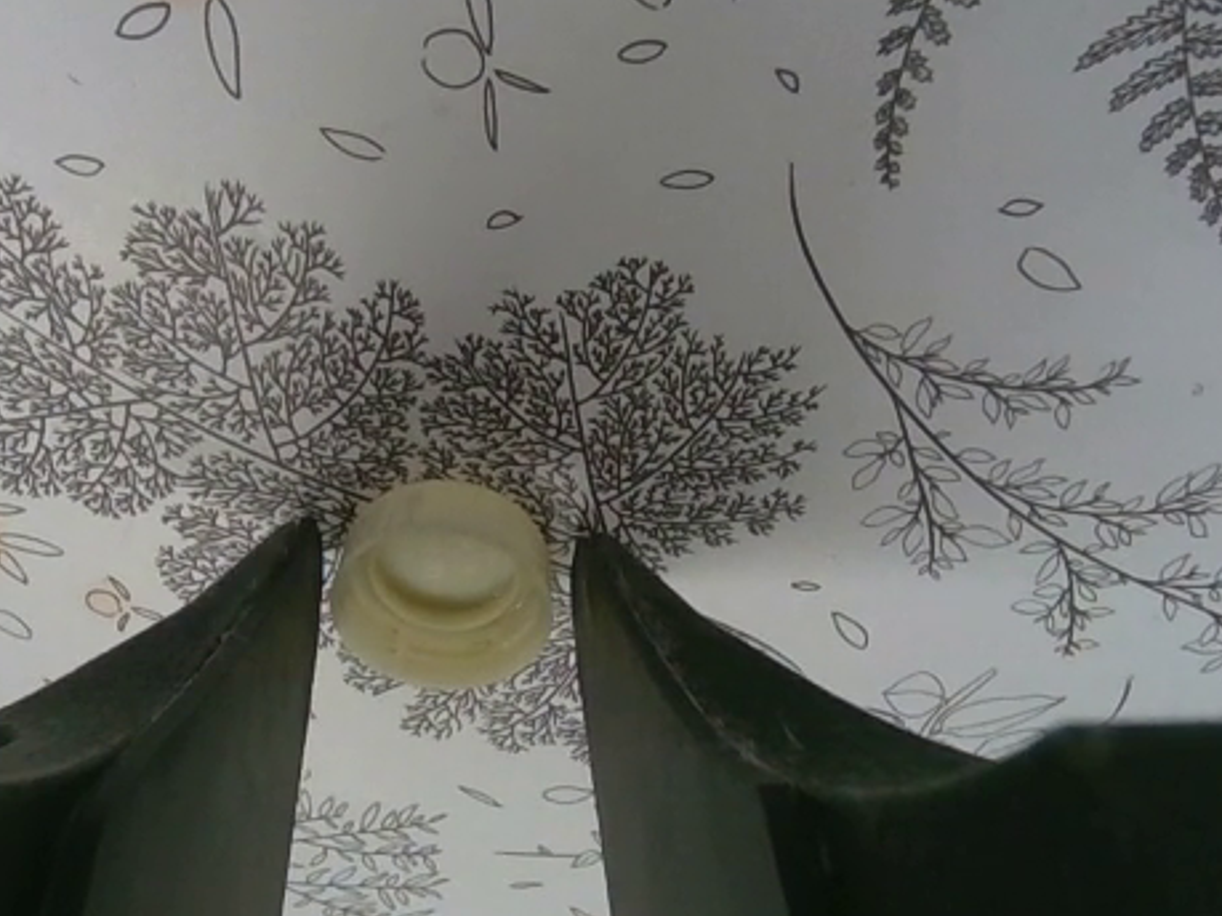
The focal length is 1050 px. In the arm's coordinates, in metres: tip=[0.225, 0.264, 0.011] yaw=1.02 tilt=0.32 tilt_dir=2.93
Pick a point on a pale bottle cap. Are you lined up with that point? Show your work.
Pale bottle cap: at (443, 579)
Spot straight below the gripper: (442, 548)
Offset right in the picture ≈ 0.001 m
Offset up in the picture ≈ -0.001 m
Picture right, in the arm's axes = (cos(yaw), sin(yaw)) = (cos(1.02), sin(1.02)) = (0.523, 0.852)
Picture up, in the arm's axes = (-sin(yaw), cos(yaw)) = (-0.852, 0.523)
Move = offset right × picture right + offset up × picture up = 0.001 × (0.523, 0.852) + (-0.001) × (-0.852, 0.523) = (0.001, 0.000) m
New position = tip + move = (0.225, 0.264) + (0.001, 0.000) = (0.226, 0.264) m
Distance to move = √(0.001² + 0.000²) = 0.001 m
Lined up (within 0.02 m)? 0.001 < 0.02, so yes
